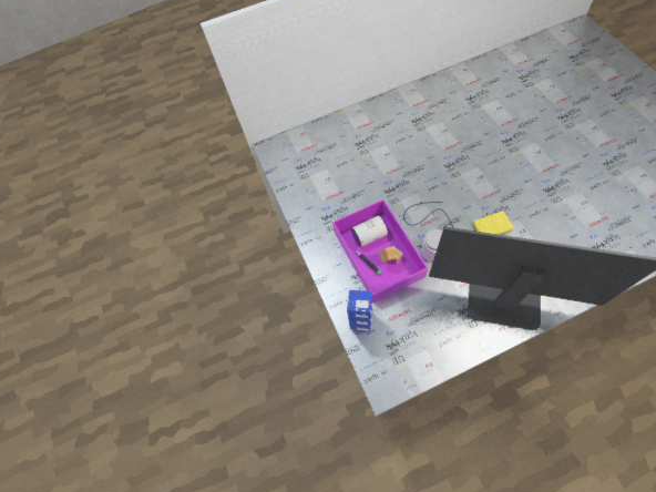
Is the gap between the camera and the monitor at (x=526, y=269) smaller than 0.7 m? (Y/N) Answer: N.
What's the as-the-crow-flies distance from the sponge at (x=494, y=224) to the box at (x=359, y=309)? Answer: 0.61 m.
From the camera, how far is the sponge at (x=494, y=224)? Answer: 1.43 m.
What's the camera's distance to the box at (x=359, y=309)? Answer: 1.16 m.
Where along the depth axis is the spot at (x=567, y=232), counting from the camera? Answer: 1.42 m.
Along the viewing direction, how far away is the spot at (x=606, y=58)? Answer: 1.76 m.
